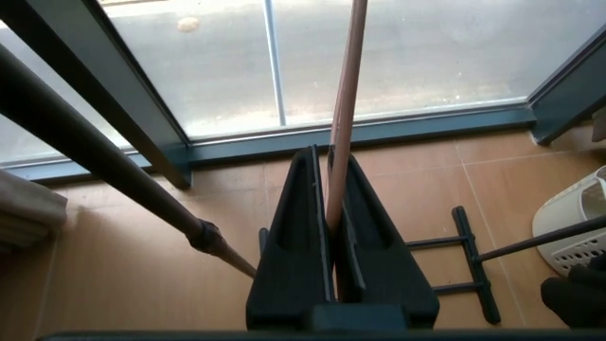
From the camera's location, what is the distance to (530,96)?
1314mm

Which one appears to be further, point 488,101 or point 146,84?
point 488,101

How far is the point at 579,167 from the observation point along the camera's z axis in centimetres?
127.6

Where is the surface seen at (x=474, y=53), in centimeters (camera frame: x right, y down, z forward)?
(59.0, -39.9, 104.1)

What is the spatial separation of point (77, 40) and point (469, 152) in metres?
1.374

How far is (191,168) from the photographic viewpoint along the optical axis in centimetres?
129.3

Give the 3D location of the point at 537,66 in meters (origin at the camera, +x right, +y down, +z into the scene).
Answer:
(0.893, -0.395, 1.157)

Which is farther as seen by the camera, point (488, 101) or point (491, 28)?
point (488, 101)

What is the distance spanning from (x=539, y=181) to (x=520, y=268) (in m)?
0.385

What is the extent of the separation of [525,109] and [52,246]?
6.606ft

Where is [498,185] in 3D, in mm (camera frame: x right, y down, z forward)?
(800, 56, 1245)

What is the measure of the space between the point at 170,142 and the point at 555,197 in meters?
1.360

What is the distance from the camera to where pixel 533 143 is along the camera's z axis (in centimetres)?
132.4

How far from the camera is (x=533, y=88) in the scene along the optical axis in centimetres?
128.5

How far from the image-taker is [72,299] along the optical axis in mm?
1094

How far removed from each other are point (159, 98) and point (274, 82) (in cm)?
38.3

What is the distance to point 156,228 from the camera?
1199 mm

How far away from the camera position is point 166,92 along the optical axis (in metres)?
1.022

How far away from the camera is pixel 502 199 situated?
4.000 feet

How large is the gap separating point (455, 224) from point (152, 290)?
1.146 meters
